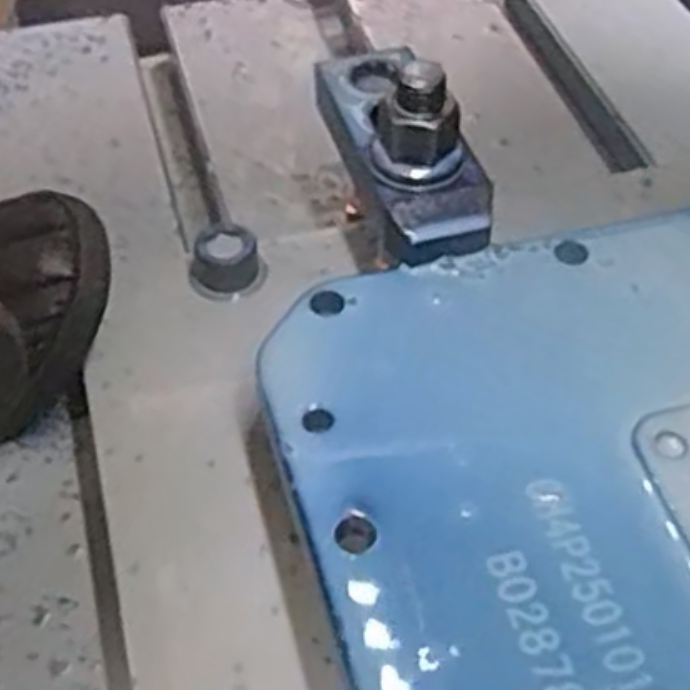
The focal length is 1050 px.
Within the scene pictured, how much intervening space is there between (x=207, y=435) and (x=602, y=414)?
0.128 meters

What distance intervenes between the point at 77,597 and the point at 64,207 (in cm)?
13.2

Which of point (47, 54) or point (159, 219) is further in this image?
point (47, 54)

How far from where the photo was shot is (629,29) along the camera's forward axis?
57.3cm

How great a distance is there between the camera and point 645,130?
0.513 metres

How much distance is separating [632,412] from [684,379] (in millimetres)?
23

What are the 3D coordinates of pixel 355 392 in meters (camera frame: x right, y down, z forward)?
(0.003, 0.014, 0.316)

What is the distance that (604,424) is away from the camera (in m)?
0.307

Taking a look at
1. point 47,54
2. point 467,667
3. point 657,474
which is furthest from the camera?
point 47,54

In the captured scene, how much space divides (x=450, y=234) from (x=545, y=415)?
0.233 ft

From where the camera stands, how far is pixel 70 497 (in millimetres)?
370

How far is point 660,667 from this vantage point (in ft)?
0.852

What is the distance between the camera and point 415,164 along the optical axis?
1.140ft

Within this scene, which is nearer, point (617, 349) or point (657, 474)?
point (657, 474)

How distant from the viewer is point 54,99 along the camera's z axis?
20.55 inches

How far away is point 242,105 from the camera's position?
521mm

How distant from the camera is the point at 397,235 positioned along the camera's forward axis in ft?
1.133

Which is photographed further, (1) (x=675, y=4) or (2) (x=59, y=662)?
(1) (x=675, y=4)

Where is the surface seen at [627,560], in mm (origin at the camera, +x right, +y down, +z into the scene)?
(75, 57, 278)

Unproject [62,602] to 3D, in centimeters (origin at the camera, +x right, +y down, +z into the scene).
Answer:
(-9.3, 8.5, 34.3)

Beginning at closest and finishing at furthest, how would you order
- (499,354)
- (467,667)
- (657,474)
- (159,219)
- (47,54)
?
1. (467,667)
2. (657,474)
3. (499,354)
4. (159,219)
5. (47,54)

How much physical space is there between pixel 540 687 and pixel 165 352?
0.599ft

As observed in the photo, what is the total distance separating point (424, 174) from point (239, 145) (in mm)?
172
